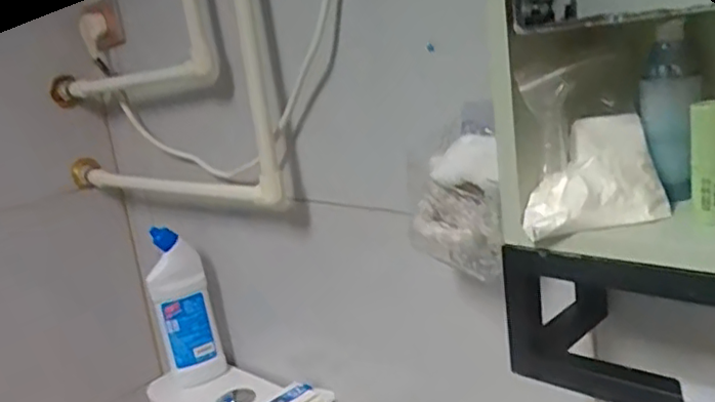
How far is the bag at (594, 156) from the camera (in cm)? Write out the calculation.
Endpoints: (579, 63), (579, 231)
Actual span: about 11.1 cm
Apparent span = 231 - 63 = 168 px
Focal length: about 640 px
Depth = focal length * actual span / apparent span = 640 * 11.1 / 168 = 42.3 cm
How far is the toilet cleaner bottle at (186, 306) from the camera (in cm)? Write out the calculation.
Endpoints: (157, 226), (197, 386)
Actual span: about 26.0 cm
Apparent span = sqrt((197 - 157)^2 + (386 - 226)^2) = 165 px
Depth = focal length * actual span / apparent span = 640 * 26.0 / 165 = 100.8 cm
